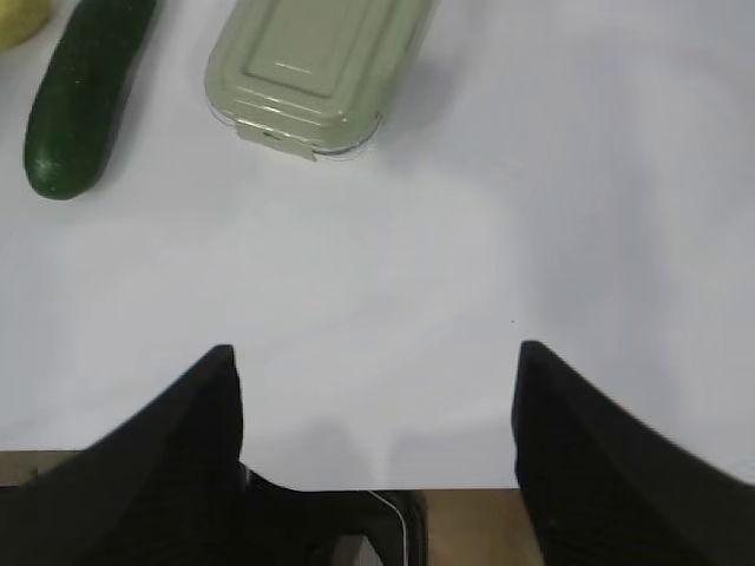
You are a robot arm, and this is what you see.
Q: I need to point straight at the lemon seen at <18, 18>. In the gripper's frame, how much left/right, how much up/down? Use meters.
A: The gripper should go 0.228 meters to the left and 0.061 meters up.
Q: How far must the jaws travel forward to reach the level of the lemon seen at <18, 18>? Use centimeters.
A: Close to 32.2 centimeters.
